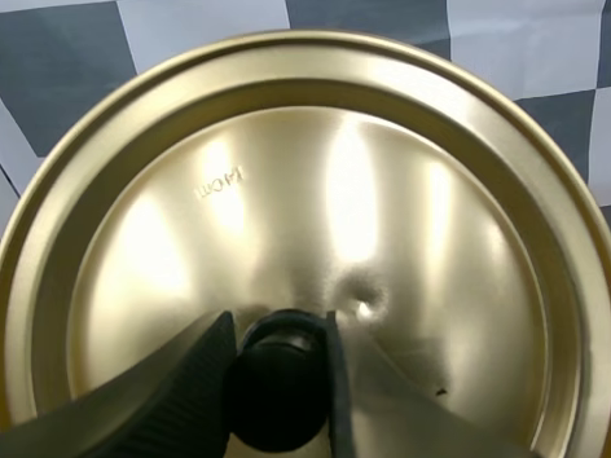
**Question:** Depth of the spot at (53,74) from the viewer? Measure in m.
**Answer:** About 0.514 meters

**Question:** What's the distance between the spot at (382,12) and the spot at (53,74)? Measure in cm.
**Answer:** About 33.7 centimeters

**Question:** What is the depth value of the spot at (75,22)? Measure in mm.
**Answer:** About 486 millimeters

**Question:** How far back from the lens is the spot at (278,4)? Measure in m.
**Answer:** About 0.478 meters

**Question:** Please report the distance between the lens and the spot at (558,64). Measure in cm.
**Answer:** About 50.4 centimeters

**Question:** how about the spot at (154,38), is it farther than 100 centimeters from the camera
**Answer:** No

